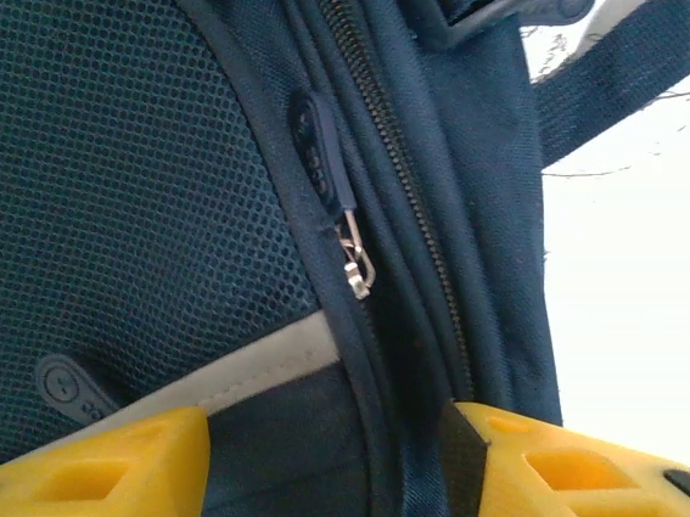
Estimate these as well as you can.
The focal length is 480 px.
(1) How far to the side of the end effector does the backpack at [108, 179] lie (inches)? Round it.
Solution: left by 2 inches
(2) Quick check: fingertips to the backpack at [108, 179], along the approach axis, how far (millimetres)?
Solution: ~25 millimetres
